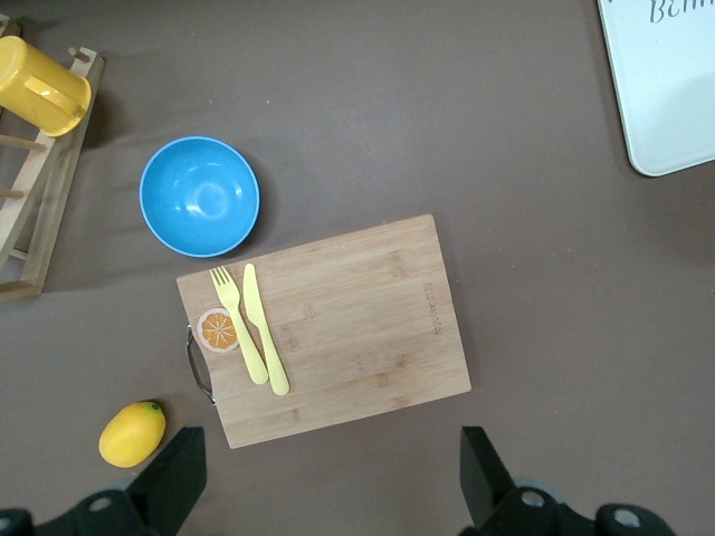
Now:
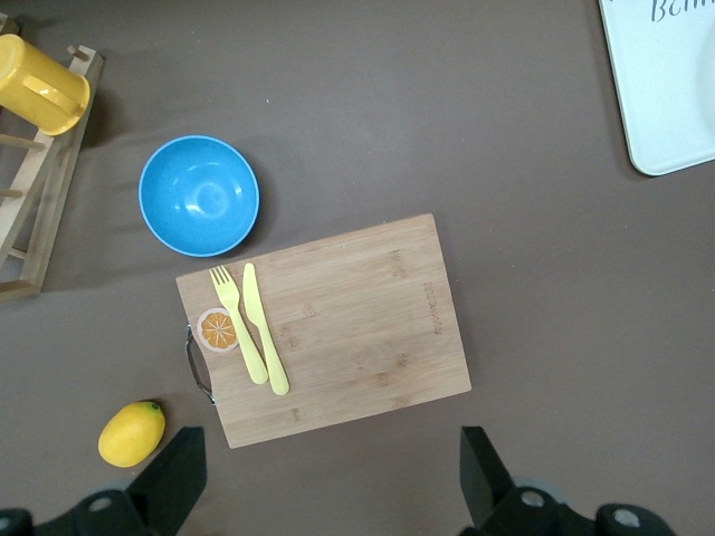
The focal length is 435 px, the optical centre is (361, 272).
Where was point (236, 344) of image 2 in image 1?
[236, 344]
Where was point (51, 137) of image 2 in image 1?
[53, 139]
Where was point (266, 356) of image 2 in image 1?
[266, 357]
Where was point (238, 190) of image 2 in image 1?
[238, 191]
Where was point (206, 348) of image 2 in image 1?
[206, 349]
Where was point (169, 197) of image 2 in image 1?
[169, 198]
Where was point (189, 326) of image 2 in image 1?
[189, 327]
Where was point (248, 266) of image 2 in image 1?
[248, 266]
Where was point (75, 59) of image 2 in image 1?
[76, 61]
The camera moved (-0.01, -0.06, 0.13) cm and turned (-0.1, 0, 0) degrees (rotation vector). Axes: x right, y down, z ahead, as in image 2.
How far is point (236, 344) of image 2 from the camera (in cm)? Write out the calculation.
In image 1: (236, 344)
Lens distortion: small
Without the rotation = (236, 344) rotated by (0.1, 0, 0) degrees = (236, 343)
Parallax in y = 343 - 344 = -1 px, too small to triangulate
Estimated depth: about 54.3 cm
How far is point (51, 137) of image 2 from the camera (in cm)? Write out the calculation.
In image 1: (53, 139)
Lens distortion: small
Without the rotation = (53, 139) rotated by (0.1, 0, 0) degrees = (53, 138)
Parallax in x = 53 - 51 = 2 px, too small to triangulate
Estimated depth: about 46.7 cm
